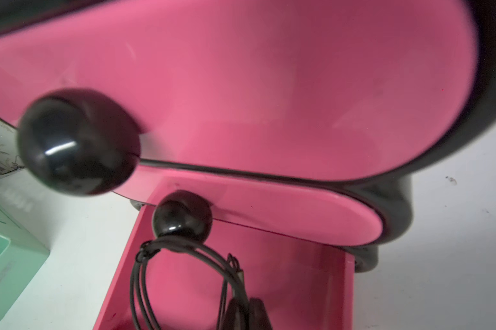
Input: Current distance from fingertips to the round black knob at 79,143? I need it in m. Roughly is fine. Answer in JSON.
Output: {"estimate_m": 0.08}
